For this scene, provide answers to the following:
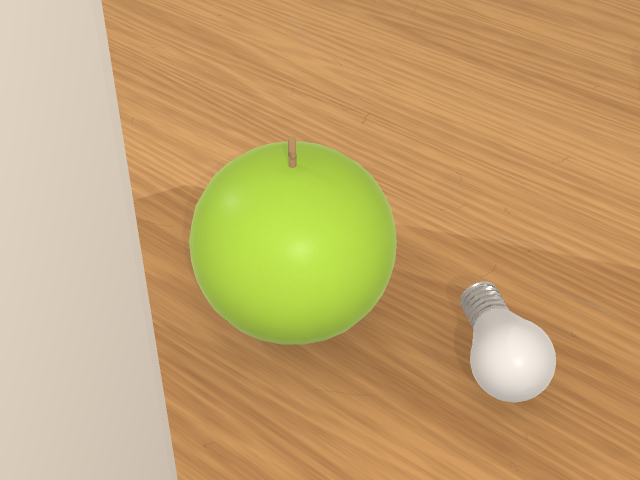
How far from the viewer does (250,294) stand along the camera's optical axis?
0.906ft

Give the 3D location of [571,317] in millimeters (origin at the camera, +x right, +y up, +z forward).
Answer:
(90, -28, 323)

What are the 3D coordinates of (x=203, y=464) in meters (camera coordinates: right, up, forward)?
(-0.035, -0.068, 0.275)

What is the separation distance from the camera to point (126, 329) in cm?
17.5

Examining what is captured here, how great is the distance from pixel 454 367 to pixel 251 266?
8.1 centimetres

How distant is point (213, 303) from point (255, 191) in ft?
0.135

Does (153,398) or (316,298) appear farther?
(316,298)

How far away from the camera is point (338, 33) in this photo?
1.584 feet

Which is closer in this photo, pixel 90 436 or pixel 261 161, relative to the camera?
pixel 90 436

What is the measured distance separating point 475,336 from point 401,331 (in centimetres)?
3.3

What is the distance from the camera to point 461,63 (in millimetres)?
460

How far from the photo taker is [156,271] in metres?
0.340

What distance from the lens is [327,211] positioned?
274 millimetres

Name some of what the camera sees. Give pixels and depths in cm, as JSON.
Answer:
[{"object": "bulb", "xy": [506, 347], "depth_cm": 27.8}]

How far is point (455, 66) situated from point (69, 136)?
343mm

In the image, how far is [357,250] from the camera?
0.277 m

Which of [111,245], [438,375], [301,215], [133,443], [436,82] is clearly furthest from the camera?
[436,82]

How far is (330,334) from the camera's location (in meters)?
0.292
